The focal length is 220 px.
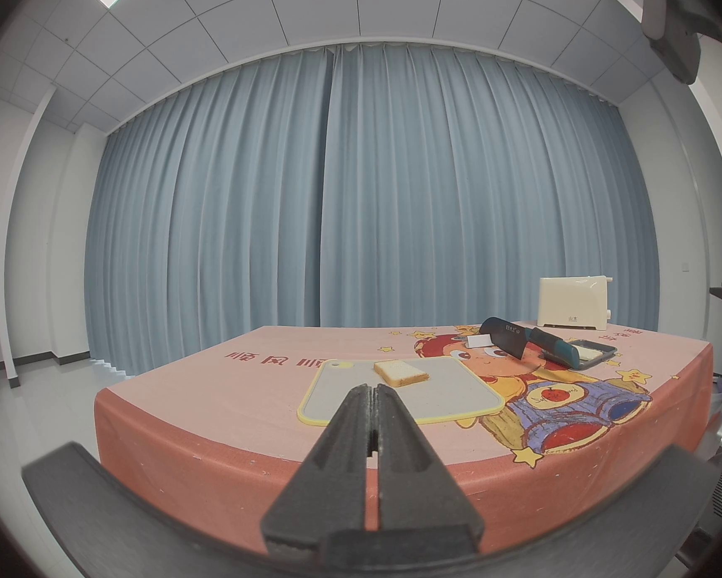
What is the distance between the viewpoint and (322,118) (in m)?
1.186

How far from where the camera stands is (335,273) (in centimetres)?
119.6

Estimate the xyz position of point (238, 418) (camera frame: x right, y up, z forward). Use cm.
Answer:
(-14.2, -15.2, 21.3)

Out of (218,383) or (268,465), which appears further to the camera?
(218,383)

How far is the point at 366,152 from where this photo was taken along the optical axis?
1.162m

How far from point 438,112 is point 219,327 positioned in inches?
80.28

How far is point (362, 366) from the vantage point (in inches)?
14.86

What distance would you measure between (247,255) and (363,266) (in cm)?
70.7

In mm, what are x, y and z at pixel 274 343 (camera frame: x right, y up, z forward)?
(-220, -140, 526)

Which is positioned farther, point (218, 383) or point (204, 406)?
point (218, 383)

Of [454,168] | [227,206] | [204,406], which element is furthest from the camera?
[227,206]

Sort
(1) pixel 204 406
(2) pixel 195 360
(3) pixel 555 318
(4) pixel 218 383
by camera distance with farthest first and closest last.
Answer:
(3) pixel 555 318 → (2) pixel 195 360 → (4) pixel 218 383 → (1) pixel 204 406

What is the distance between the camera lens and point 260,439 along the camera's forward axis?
0.183 meters

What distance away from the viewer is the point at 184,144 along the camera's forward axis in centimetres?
127.1

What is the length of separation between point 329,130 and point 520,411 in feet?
5.053

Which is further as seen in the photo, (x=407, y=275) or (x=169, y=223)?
(x=169, y=223)

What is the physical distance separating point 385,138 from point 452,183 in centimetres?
49.5

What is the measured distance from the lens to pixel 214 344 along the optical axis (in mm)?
1276

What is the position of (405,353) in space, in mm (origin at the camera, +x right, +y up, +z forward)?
(95, -139, 450)

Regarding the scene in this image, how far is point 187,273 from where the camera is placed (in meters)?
1.274

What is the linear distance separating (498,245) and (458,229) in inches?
10.62

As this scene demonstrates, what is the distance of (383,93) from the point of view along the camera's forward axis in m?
1.150

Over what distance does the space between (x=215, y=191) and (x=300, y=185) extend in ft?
2.132
